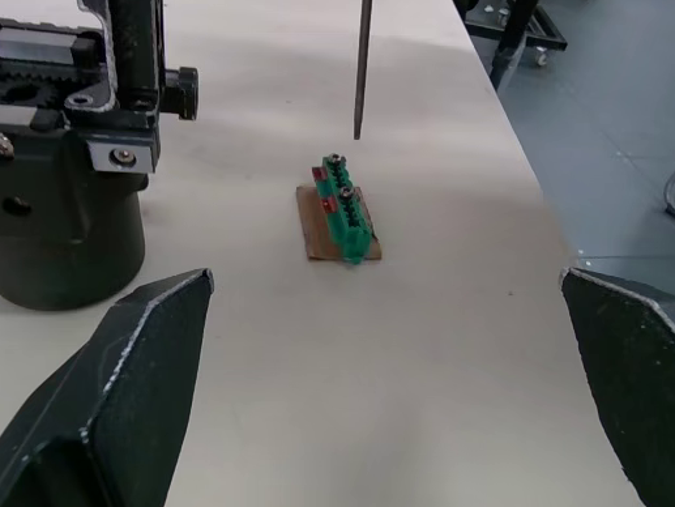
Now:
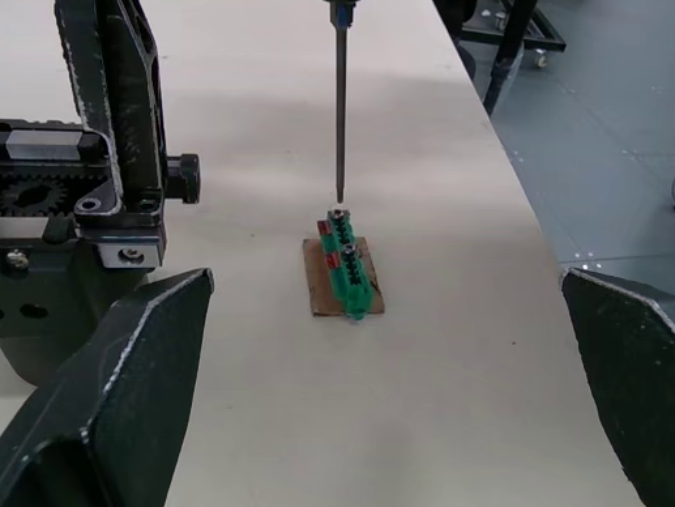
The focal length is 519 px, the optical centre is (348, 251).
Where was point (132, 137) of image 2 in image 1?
[130, 28]
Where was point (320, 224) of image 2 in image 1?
[315, 170]
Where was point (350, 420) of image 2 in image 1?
[341, 356]
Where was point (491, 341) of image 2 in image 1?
[488, 292]
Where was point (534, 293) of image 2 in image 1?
[533, 249]
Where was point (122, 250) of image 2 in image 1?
[113, 151]
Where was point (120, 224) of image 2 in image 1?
[113, 123]
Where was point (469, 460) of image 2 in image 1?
[461, 402]
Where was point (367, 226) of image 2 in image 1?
[366, 176]
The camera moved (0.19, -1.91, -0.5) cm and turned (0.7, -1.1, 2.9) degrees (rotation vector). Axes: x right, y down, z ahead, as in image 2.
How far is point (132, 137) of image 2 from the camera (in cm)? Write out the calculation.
In image 1: (130, 28)
Lens distortion: small
Without the rotation = (130, 28) rotated by (-0.7, 1.1, -2.9) degrees = (132, 48)
Parallax in y = 48 - 137 = -89 px
Pixels from centre = 48 - 251 = -203 px
Depth = (focal length * move down - pixels from centre * move ahead) / parallax = (519 * (-1.91) - (-203) * (-0.5)) / (-89) = (-991.29 - 101.5) / (-89) = -1092.79 / (-89) = 12.3 cm
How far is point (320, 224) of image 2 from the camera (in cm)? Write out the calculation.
In image 1: (315, 170)
Lens distortion: small
Without the rotation = (315, 170) rotated by (-0.7, 1.1, -2.9) degrees = (321, 178)
Parallax in y = 178 - 224 = -46 px
Pixels from centre = 178 - 251 = -73 px
Depth = (focal length * move down - pixels from centre * move ahead) / parallax = (519 * (-1.91) - (-73) * (-0.5)) / (-46) = (-991.29 - 36.5) / (-46) = -1027.79 / (-46) = 22.3 cm
